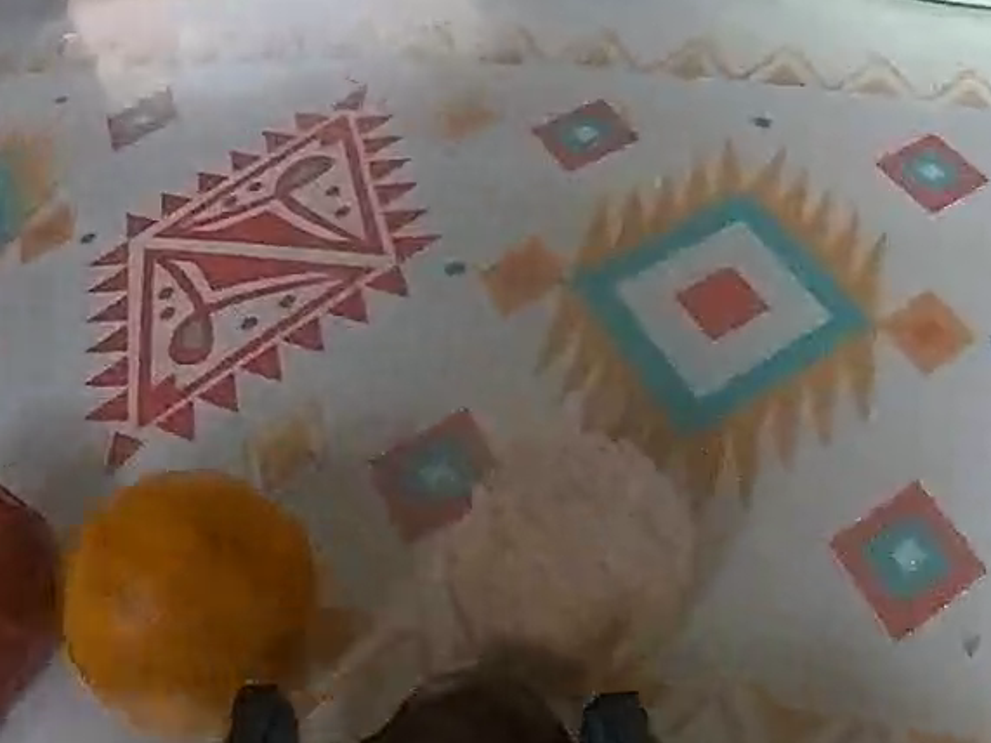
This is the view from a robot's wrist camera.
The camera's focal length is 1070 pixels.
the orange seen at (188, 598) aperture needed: 1.3 in.
